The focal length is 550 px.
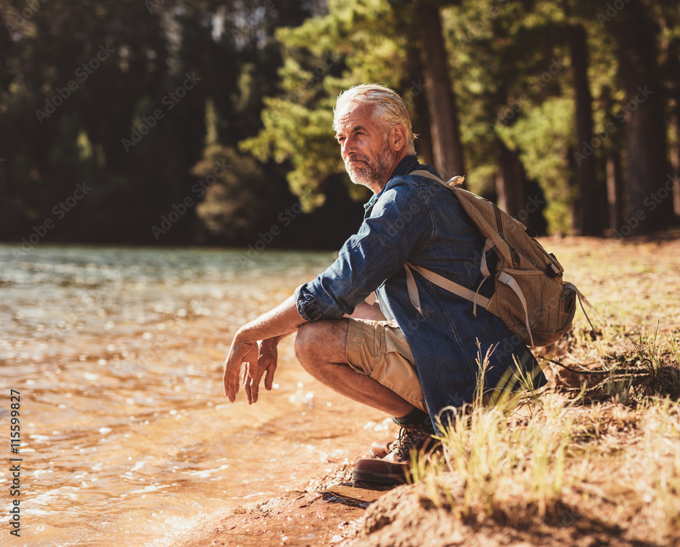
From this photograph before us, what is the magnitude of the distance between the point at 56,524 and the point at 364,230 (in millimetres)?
1689

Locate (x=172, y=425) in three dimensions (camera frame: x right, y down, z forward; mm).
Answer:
(-1038, 939, 3398)

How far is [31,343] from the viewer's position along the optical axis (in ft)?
19.3

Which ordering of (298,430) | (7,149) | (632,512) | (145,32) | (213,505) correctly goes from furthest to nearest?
(145,32), (7,149), (298,430), (213,505), (632,512)

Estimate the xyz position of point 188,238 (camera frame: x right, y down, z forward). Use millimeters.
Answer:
(-11017, -2575, 39969)

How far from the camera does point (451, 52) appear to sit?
14.9 meters

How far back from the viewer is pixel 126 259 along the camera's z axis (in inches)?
869

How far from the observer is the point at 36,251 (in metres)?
25.6

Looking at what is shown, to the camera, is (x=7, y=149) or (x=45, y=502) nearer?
(x=45, y=502)

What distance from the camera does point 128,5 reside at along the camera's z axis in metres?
47.4

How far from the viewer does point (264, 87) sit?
1614 inches

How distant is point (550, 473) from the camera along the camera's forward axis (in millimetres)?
1538

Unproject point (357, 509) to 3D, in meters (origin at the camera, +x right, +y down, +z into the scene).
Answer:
(0.06, 0.87, 2.01)

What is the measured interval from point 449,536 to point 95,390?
139 inches

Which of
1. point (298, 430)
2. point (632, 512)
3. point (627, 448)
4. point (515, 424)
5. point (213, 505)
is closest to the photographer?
point (632, 512)

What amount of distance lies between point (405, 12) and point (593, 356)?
9.22 metres

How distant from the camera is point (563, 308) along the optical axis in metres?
2.24

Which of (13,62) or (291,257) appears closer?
(291,257)

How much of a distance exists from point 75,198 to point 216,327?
35.2 metres

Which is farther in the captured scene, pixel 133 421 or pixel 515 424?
pixel 133 421

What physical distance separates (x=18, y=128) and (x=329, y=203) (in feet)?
72.7

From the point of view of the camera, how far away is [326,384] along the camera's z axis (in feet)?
7.64

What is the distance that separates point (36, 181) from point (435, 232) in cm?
4131
